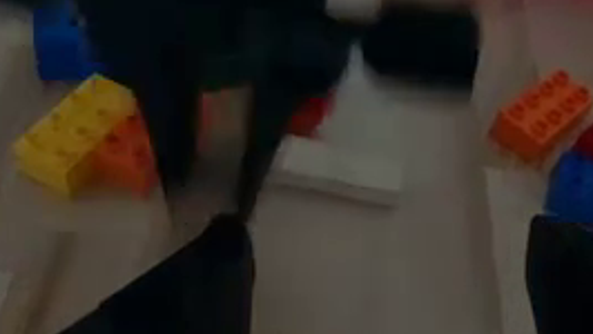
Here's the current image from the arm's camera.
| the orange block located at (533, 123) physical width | 3.4 centimeters |
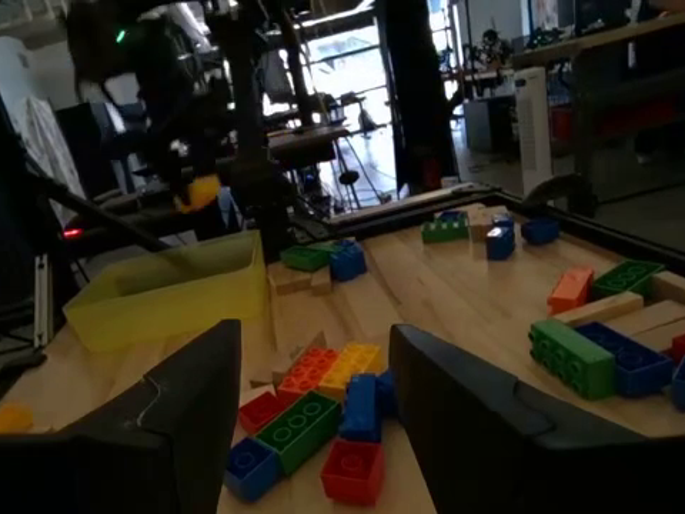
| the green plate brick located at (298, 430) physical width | 3.8 centimeters |
